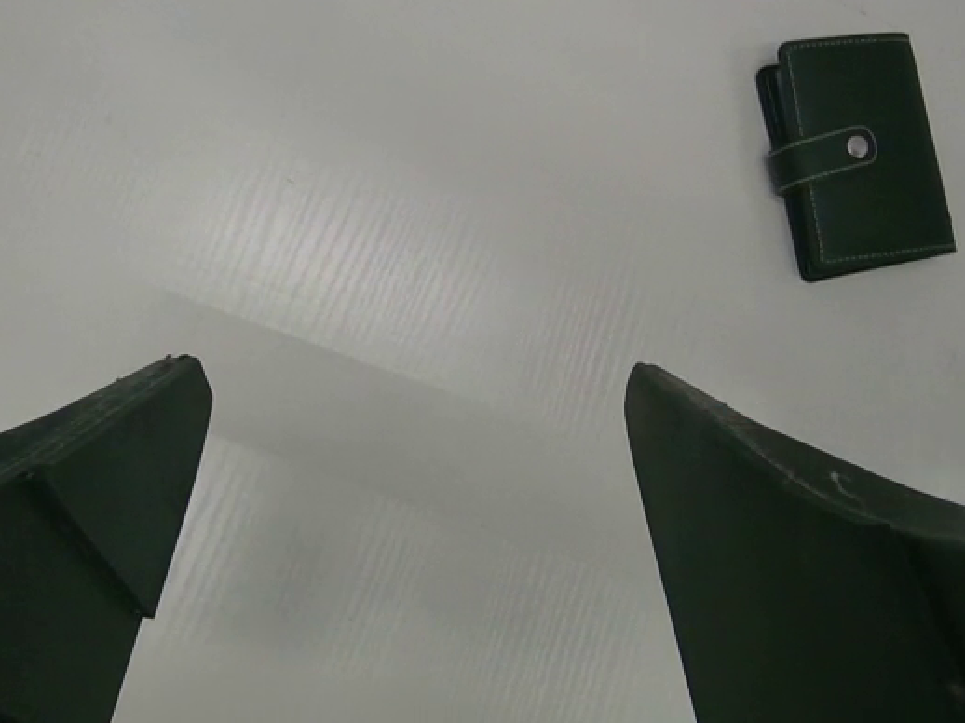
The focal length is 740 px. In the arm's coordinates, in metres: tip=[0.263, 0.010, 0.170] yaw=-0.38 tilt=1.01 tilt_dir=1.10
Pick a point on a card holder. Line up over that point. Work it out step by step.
Card holder: pixel (852, 159)
Going straight down, the gripper lands at: (358, 364)
Offset right in the image ≈ 0.215 m
Offset up in the image ≈ 0.091 m
Image right, in the arm's axes = (cos(yaw), sin(yaw)) = (cos(-0.38), sin(-0.38)) = (0.929, -0.371)
Image up, in the arm's axes = (-sin(yaw), cos(yaw)) = (0.371, 0.929)
Move = offset right * image right + offset up * image up = 0.215 * (0.929, -0.371) + 0.091 * (0.371, 0.929) = (0.233, 0.005) m
Goal = tip + move = (0.263, 0.010) + (0.233, 0.005) = (0.496, 0.015) m
Length of the move = sqrt(0.233^2 + 0.005^2) = 0.233 m
Lined up before moving (within 0.02 m)? 0.233 >= 0.02, so no
